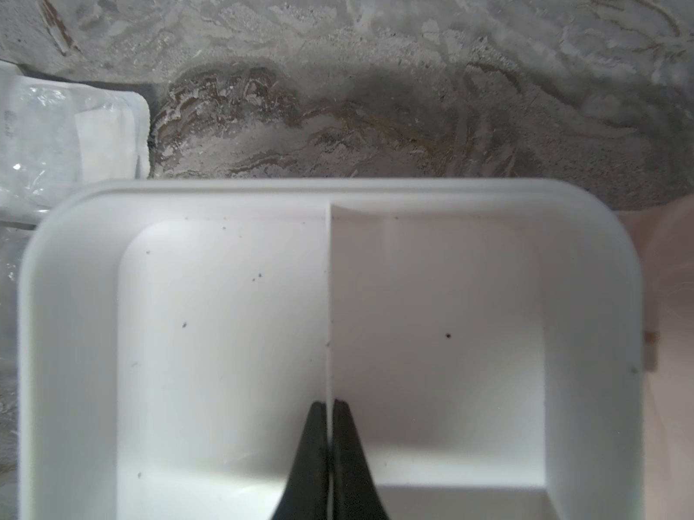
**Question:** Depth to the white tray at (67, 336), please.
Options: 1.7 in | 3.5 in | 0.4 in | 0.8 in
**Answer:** 3.5 in

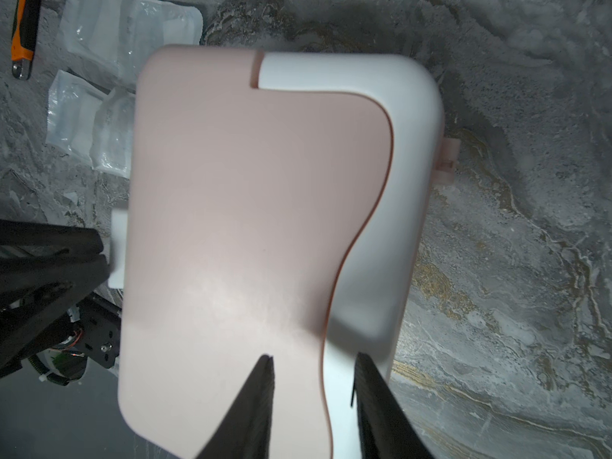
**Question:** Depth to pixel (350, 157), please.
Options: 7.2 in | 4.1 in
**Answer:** 4.1 in

